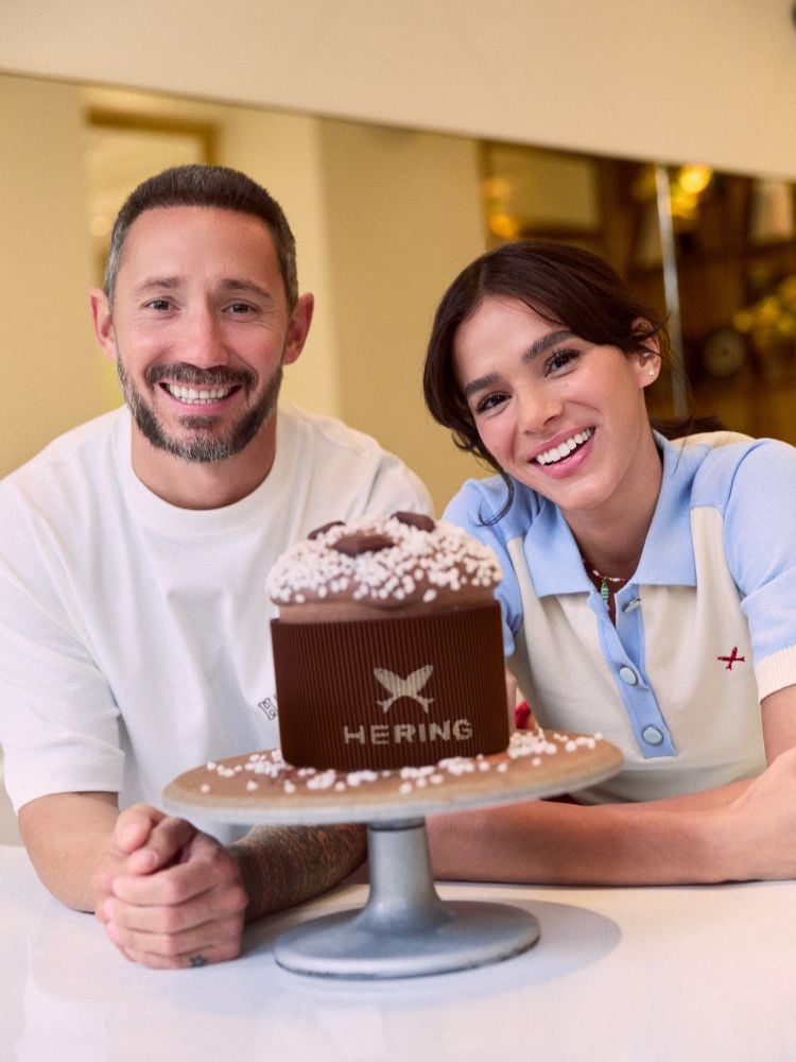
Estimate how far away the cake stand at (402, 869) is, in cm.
99.9
